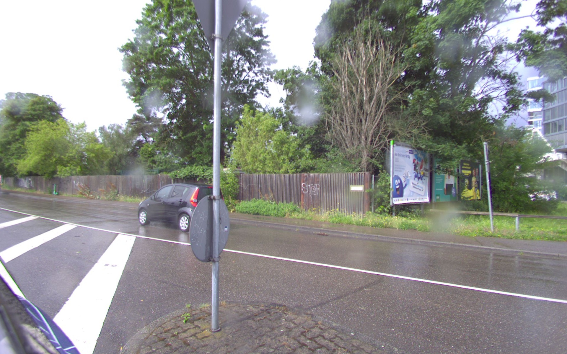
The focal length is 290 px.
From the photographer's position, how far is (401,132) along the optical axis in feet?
39.7

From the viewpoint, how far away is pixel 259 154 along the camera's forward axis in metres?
17.5

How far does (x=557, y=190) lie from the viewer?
18265mm

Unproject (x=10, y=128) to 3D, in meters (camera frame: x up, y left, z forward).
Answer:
(5.70, 33.15, 36.34)

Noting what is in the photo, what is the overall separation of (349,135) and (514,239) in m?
7.25

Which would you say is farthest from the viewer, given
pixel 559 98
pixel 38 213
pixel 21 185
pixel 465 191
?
pixel 21 185

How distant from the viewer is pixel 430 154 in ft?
48.3

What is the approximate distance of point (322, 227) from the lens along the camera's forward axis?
13.0m

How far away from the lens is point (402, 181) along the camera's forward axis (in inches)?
504

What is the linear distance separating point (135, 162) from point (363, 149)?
76213 mm

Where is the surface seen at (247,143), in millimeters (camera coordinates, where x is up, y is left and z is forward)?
(2227, 2206, 20775)

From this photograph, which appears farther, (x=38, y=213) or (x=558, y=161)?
(x=558, y=161)

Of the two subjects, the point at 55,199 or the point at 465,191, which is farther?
the point at 55,199

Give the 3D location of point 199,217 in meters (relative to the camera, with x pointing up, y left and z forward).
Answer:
(-1.27, 2.48, 9.20)

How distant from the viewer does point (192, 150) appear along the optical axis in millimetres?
31583

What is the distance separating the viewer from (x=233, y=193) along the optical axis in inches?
373

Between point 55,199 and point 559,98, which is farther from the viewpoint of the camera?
point 55,199

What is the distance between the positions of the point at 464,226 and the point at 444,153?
4342mm

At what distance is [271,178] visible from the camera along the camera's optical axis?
15096mm

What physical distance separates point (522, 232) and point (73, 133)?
43357mm

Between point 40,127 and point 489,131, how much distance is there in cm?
4526

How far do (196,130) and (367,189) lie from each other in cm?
2427

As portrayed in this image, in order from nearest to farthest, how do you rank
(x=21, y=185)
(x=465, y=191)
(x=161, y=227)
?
1. (x=161, y=227)
2. (x=465, y=191)
3. (x=21, y=185)
